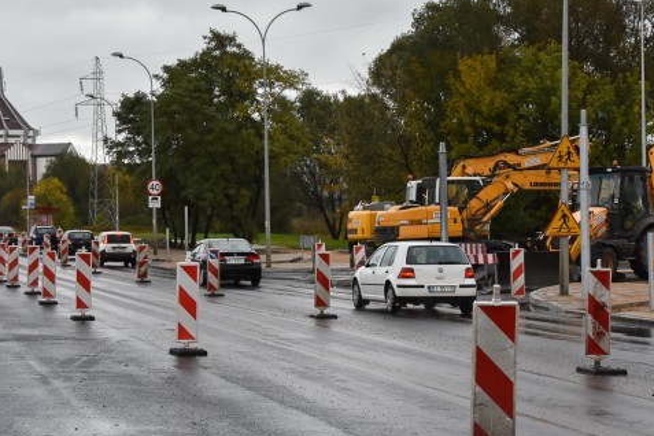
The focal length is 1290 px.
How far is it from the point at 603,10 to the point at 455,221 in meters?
34.1

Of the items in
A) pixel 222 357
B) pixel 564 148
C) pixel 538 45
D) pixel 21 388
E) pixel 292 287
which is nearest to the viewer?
pixel 21 388

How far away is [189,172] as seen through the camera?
6847cm

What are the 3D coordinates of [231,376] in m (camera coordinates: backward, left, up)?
(-14.08, 1.05, -1.74)

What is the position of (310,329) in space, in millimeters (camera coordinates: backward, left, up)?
(-20918, 268, -1818)

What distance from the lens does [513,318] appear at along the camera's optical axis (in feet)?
27.0

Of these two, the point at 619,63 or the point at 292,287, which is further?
the point at 619,63

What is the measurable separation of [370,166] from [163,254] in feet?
41.0

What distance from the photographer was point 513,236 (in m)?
49.1

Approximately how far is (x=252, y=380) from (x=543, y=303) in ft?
49.5

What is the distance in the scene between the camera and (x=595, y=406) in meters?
11.7

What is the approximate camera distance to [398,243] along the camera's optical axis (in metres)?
25.8

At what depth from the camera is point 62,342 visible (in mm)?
18339

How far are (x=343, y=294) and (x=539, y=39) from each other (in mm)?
38971

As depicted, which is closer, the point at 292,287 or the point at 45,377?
the point at 45,377

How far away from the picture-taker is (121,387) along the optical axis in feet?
42.8

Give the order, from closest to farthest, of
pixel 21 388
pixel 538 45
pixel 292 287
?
pixel 21 388 → pixel 292 287 → pixel 538 45

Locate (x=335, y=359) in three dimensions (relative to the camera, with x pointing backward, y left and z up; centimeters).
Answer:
(-1591, -10, -176)

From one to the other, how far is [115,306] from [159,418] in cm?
1624

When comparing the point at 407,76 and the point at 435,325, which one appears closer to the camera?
the point at 435,325

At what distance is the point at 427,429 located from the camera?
10290mm

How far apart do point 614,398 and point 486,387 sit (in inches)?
179

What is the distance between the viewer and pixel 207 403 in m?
11.9
